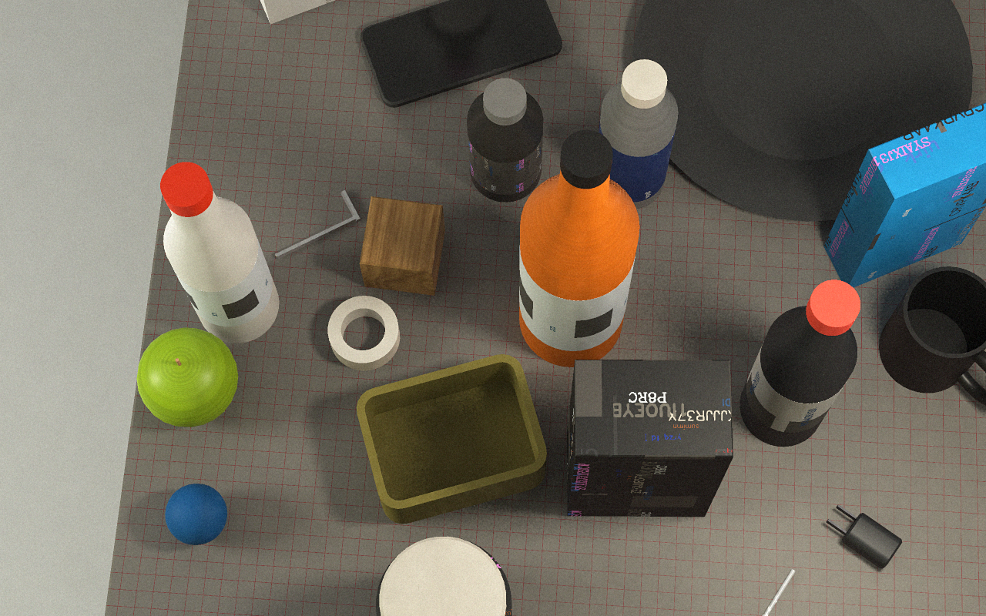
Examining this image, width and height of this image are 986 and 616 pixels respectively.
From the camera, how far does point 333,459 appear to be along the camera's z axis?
51.05 inches

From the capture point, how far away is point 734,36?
139.5 cm

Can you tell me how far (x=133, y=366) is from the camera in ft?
7.03

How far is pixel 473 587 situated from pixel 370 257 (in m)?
0.27

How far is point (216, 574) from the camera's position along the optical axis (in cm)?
127.1

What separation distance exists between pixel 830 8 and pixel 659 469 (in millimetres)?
449

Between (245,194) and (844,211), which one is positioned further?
(245,194)

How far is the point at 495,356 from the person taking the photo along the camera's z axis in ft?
4.16

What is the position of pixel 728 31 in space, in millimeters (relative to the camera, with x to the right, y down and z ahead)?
(181, -213, 1397)

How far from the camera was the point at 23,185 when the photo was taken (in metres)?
2.22

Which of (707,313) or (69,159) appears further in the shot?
(69,159)

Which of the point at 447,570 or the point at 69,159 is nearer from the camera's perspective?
the point at 447,570

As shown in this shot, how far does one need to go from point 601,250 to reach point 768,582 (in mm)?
296

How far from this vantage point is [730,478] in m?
1.29

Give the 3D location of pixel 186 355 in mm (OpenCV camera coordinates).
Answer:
(-212, 33, 1255)

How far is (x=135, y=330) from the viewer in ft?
7.07

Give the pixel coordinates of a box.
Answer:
[648,436]

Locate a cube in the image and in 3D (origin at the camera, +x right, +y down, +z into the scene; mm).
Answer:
(402, 246), at (-64, -44, 1292)

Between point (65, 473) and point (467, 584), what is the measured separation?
3.535 ft
